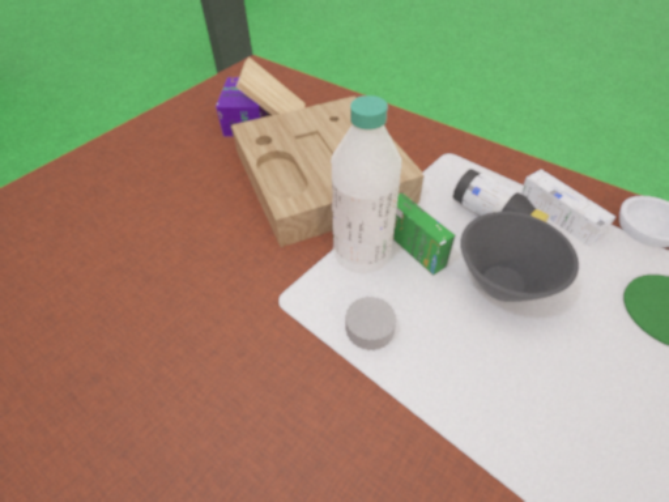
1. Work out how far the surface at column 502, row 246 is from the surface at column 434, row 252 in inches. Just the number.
3.1
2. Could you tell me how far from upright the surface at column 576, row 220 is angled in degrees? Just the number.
1
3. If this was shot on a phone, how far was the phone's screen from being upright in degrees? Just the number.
49
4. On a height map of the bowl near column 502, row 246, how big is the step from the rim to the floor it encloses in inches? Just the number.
1.9
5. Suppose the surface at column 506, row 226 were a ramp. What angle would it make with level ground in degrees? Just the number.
61
